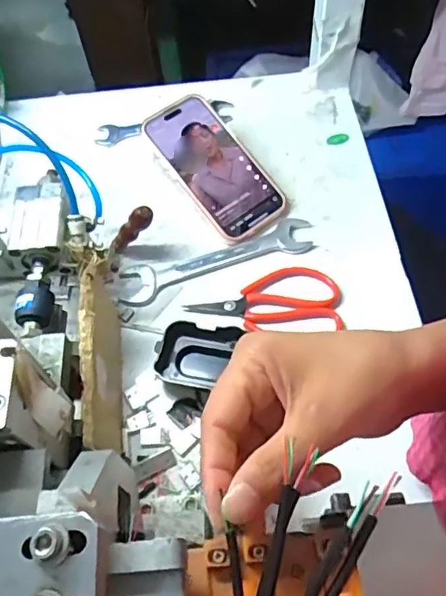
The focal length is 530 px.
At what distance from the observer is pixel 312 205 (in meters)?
0.506

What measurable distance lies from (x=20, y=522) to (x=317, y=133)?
478mm

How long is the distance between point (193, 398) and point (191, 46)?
1.102 meters

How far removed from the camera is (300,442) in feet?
0.749

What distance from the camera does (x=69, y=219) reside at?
0.389 metres

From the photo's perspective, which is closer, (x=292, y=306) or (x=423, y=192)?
(x=292, y=306)

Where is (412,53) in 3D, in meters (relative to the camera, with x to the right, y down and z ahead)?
(0.424, -0.548, 1.162)

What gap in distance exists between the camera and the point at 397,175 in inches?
38.13

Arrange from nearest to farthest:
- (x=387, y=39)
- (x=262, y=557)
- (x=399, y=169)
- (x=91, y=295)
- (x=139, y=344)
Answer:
1. (x=262, y=557)
2. (x=91, y=295)
3. (x=139, y=344)
4. (x=399, y=169)
5. (x=387, y=39)

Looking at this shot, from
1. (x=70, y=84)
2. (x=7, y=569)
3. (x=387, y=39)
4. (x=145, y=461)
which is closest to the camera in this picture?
(x=7, y=569)

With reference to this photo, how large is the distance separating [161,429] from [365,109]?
76.4 cm

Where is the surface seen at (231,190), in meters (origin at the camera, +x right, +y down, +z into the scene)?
(0.008, -0.102, 0.497)

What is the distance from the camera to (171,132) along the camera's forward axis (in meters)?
0.502

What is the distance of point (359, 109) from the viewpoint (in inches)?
37.63

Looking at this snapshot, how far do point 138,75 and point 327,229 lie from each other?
124.1 centimetres

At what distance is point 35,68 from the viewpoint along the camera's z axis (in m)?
1.708

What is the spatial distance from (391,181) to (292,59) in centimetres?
29.5

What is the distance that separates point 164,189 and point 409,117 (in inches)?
25.90

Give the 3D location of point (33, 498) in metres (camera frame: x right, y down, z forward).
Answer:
(-0.084, 0.088, 0.241)

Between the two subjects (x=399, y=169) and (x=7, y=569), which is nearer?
(x=7, y=569)

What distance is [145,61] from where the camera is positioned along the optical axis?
4.761 ft

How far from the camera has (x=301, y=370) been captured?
0.791ft

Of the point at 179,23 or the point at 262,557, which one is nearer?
the point at 262,557
